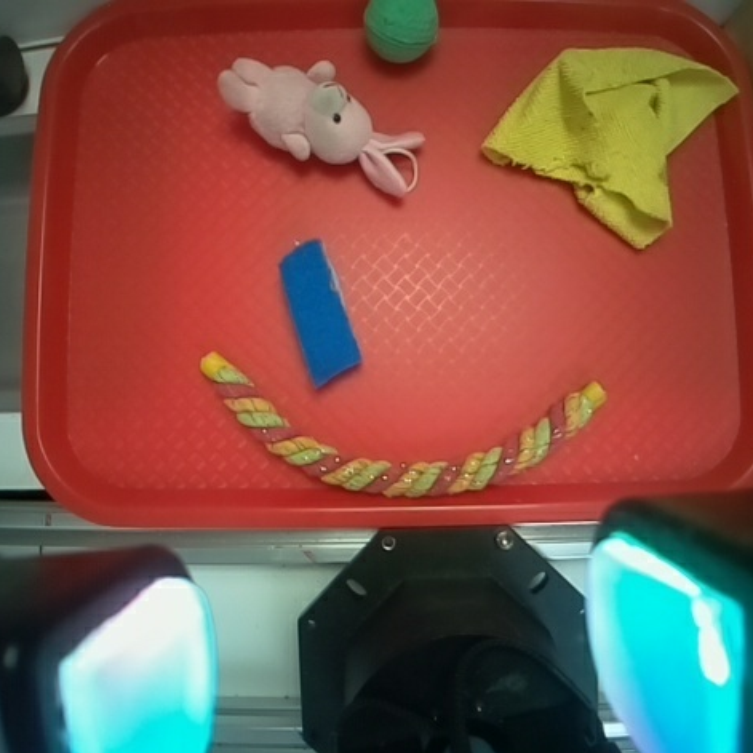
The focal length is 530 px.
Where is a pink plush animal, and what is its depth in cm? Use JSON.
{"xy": [318, 114], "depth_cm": 26.6}
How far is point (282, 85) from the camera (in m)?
0.268
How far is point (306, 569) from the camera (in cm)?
28.5
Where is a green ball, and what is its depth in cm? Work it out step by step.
Location: (400, 29)
Edge pixels: (365, 31), (437, 31)
Apparent size = 437 - 365 = 72 px
True size ≈ 3.9 cm
Distance = focal length × true size / apparent size = 530 × 3.9 / 72 = 28.7 cm
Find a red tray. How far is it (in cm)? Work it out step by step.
Location: (558, 318)
Edge pixels: (404, 67), (404, 525)
Apparent size = 525 - 67 = 458 px
True size ≈ 25.8 cm
Distance = focal length × true size / apparent size = 530 × 25.8 / 458 = 29.9 cm
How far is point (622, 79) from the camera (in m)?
0.290
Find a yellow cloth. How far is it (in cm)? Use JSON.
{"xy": [605, 120], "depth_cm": 28.5}
